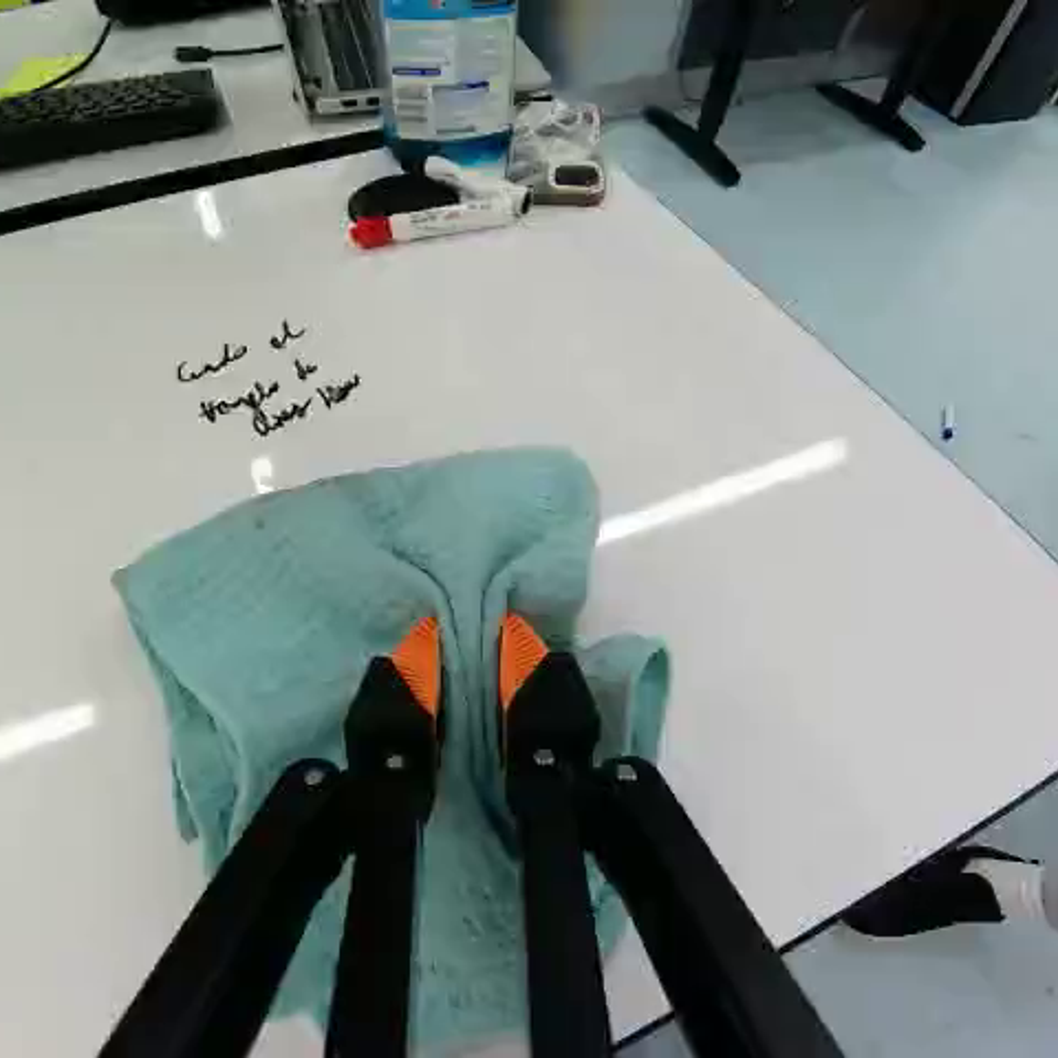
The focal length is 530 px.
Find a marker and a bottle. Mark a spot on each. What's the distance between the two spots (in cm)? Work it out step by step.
Marker: pixel (477, 214), depth ≈ 38.9 cm
Bottle: pixel (448, 49), depth ≈ 37.5 cm
Gap in the image plane ≈ 11.5 cm
Depth gap = 38.9 - 37.5 = 1.4 cm
Straight-line distance = √(gap in the image plane² + depth gap²) = √(11.5² + 1.4²) = 11.6 cm
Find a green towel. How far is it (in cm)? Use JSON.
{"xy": [261, 611], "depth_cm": 20.4}
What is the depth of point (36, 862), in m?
0.192
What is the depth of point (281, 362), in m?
0.330
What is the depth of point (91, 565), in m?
0.257
